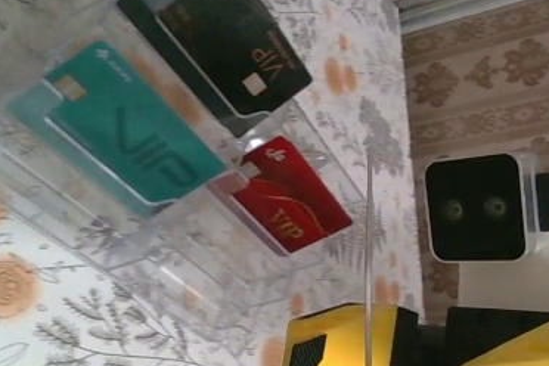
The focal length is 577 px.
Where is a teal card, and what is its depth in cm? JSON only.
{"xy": [123, 135], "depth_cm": 27.1}
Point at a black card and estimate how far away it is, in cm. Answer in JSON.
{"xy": [214, 24], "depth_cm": 27.3}
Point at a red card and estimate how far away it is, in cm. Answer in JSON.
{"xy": [285, 197], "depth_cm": 34.4}
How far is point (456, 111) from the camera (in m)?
0.84
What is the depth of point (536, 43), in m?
0.79
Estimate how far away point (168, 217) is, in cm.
31.4
